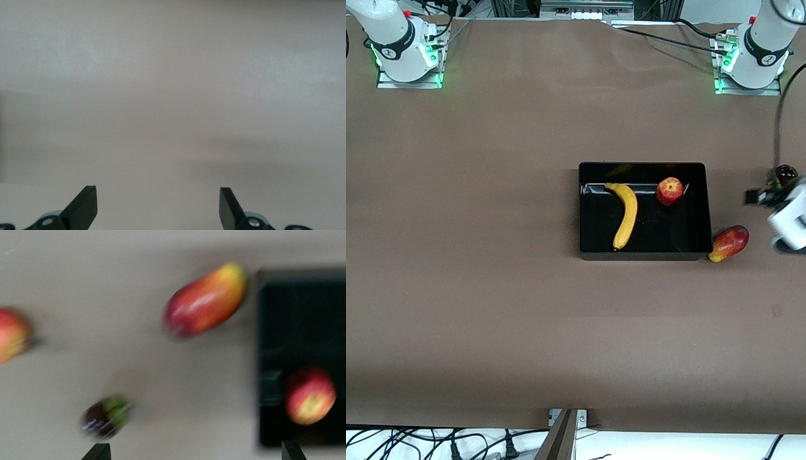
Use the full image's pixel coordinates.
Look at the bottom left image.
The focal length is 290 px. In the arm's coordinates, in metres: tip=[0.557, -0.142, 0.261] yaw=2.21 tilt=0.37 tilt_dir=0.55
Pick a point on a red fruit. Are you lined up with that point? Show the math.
Red fruit: at (1, 334)
Spot straight below the gripper: (212, 312)
Offset right in the picture ~ -0.279 m
Offset up in the picture ~ -0.027 m
Picture right, in the arm's axes = (cos(yaw), sin(yaw)) = (cos(2.21), sin(2.21)) = (-0.597, 0.803)
Picture up, in the arm's axes = (-sin(yaw), cos(yaw)) = (-0.803, -0.597)
Move = offset right * picture right + offset up * picture up = -0.279 * (-0.597, 0.803) + (-0.027) * (-0.803, -0.597) = (0.188, -0.208) m
Target = tip + move = (0.557, -0.142) + (0.188, -0.208) = (0.745, -0.350) m
Length of the move = sqrt(0.188**2 + (-0.208)**2) = 0.280 m
Lined up (within 0.02 m)? 0.280 >= 0.02, so no
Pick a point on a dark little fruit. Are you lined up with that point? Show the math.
Dark little fruit: at (105, 415)
Spot straight below the gripper: (212, 312)
Offset right in the picture ~ -0.170 m
Offset up in the picture ~ -0.168 m
Picture right, in the arm's axes = (cos(yaw), sin(yaw)) = (cos(2.21), sin(2.21)) = (-0.597, 0.803)
Picture up, in the arm's axes = (-sin(yaw), cos(yaw)) = (-0.803, -0.597)
Move = offset right * picture right + offset up * picture up = -0.170 * (-0.597, 0.803) + (-0.168) * (-0.803, -0.597) = (0.236, -0.036) m
Target = tip + move = (0.557, -0.142) + (0.236, -0.036) = (0.793, -0.178) m
Length of the move = sqrt(0.236**2 + (-0.036)**2) = 0.239 m
Lined up (within 0.02 m)? 0.239 >= 0.02, so no
